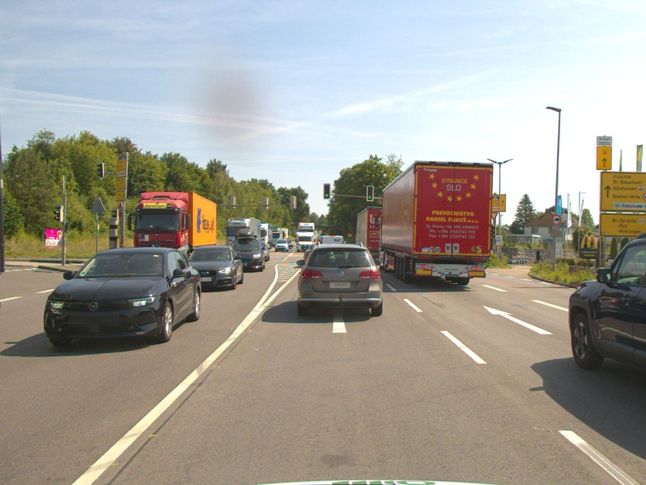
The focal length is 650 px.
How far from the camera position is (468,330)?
11.3 metres

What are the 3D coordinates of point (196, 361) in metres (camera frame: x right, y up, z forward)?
(-1.64, -1.48, 8.55)

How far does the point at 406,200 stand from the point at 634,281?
16.9 metres

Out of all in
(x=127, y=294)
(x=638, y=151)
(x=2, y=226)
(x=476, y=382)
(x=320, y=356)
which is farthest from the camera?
(x=638, y=151)

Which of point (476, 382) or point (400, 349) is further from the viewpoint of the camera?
point (400, 349)

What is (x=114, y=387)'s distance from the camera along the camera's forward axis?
7.17 meters

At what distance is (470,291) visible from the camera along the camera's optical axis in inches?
806

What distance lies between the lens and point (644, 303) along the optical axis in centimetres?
660

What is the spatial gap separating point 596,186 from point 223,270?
574 inches

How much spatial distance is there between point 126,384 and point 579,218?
7166cm

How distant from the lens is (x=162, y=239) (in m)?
31.7

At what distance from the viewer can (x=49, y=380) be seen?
25.5ft

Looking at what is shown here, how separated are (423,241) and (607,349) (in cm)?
1345

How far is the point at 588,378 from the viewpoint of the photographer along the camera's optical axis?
7421mm

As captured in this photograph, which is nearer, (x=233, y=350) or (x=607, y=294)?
(x=607, y=294)

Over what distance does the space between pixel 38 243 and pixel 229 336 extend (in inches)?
2057

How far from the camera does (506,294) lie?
1979 cm

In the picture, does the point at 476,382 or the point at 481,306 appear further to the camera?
the point at 481,306

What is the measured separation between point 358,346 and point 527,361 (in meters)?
2.47

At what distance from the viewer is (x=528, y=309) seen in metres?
15.1

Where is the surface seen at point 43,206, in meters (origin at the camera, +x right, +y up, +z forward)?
(-25.30, 3.12, 60.12)

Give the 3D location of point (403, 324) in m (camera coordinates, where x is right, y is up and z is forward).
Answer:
(1.50, -1.47, 12.13)

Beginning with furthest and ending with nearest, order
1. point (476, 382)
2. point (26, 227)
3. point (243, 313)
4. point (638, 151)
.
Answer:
point (26, 227) > point (638, 151) > point (243, 313) > point (476, 382)
